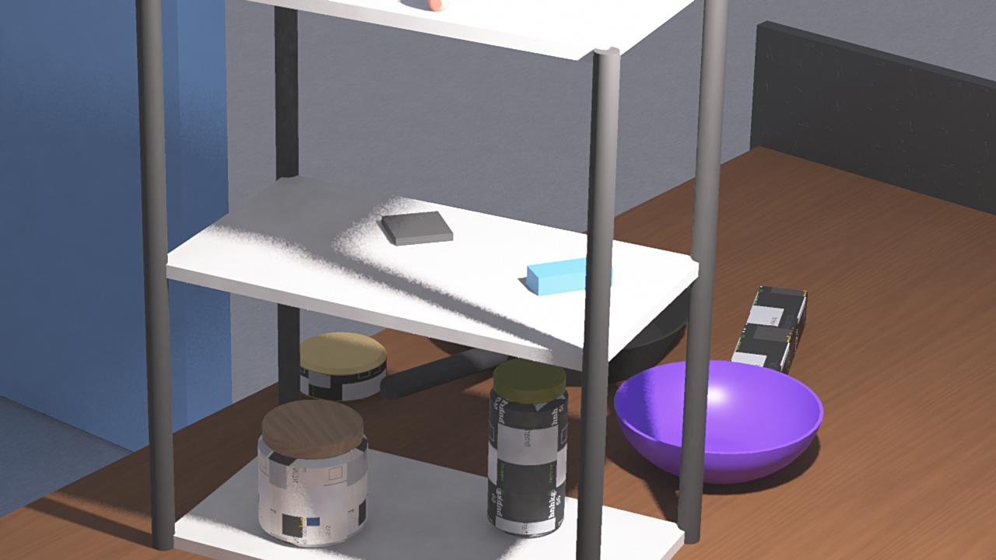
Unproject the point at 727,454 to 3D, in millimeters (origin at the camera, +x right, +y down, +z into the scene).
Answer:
(193, 146, 2517)

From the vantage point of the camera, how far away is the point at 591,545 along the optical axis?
2269 millimetres

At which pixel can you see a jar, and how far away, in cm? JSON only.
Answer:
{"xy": [527, 447], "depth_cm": 242.7}

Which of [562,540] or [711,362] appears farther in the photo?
[711,362]

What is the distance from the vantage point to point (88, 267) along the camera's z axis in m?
4.122

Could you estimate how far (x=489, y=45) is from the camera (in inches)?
226.54

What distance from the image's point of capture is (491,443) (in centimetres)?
244.9

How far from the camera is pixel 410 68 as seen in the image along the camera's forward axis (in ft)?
18.474

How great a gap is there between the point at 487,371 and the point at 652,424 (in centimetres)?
19.9

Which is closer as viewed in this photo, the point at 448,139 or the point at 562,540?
the point at 562,540

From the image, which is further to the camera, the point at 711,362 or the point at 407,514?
the point at 711,362

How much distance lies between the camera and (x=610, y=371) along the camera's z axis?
8.994 feet

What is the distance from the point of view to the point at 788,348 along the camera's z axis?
2.761m

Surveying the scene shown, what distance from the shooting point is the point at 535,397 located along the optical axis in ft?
7.912

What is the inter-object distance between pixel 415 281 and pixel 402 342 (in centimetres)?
49.5

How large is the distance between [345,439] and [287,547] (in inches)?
4.16

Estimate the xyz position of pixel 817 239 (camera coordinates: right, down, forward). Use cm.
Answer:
(32.7, -4.2, 307.6)

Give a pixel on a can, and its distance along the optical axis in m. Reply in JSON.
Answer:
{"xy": [341, 367], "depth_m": 2.698}

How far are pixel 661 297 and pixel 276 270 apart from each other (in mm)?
302
